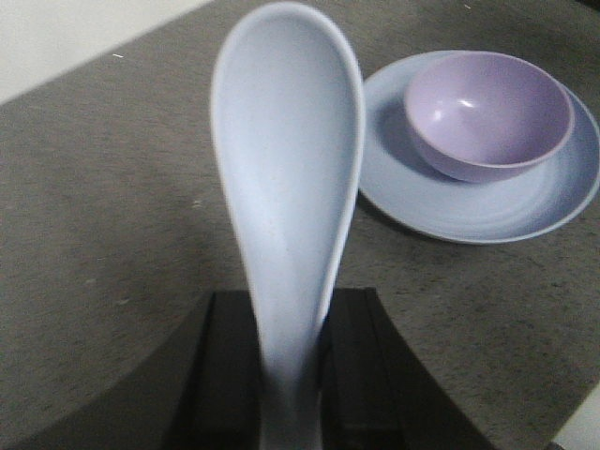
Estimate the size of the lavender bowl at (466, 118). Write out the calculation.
Actual size ≈ 13.3 cm
Edge pixels: (409, 130), (569, 97)
Apparent size = √((569 − 409)² + (130 − 97)²) = 163 px
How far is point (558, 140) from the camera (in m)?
0.373
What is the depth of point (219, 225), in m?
0.425
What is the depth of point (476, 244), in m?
0.393
